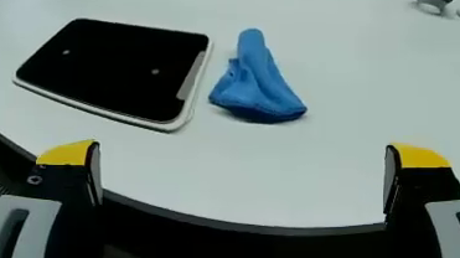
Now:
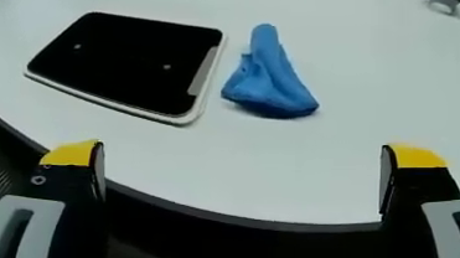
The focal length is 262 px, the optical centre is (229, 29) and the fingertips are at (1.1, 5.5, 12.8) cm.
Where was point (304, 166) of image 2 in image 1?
[294, 170]
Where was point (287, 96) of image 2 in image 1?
[274, 100]
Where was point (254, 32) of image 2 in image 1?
[241, 37]
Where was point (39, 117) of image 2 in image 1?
[28, 125]
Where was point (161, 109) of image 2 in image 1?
[149, 116]
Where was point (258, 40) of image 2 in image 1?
[245, 45]
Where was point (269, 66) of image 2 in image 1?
[256, 71]
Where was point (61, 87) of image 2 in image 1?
[50, 94]
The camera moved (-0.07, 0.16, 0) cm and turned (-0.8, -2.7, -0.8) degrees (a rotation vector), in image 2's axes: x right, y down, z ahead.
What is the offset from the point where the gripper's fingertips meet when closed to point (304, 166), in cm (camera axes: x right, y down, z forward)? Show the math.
Same point in image 1: (294, 170)
Lens distortion: too large to triangulate
Depth ≈ 18.4 cm
Right of the camera ≈ 6.0 cm
Down from the camera ≈ 11.0 cm
Offset = (right, down, depth) - fingertips = (6.0, 11.0, 18.4) - (1.1, 5.5, 12.8) = (4.9, 5.5, 5.6) cm
Between the fingers? no
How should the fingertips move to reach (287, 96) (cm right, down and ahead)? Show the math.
Same point in image 1: (274, 100)
Lens distortion: small
With the camera's turn undone = (274, 100) rotated by (0.8, 2.7, 0.8) degrees = (286, 97)
Disparity in x = 286 - 287 = -1 px, too small to triangulate
Depth ≈ 23.0 cm
Right of the camera ≈ 5.2 cm
Down from the camera ≈ 6.1 cm
Offset = (right, down, depth) - fingertips = (5.2, 6.1, 23.0) - (1.1, 5.5, 12.8) = (4.1, 0.6, 10.2) cm
Between the fingers? no
